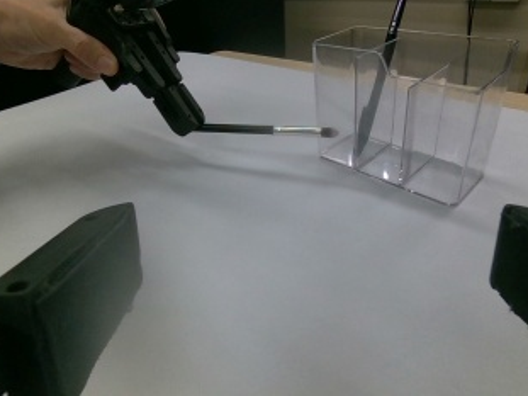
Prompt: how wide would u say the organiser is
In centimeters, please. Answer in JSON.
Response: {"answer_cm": 13.0}

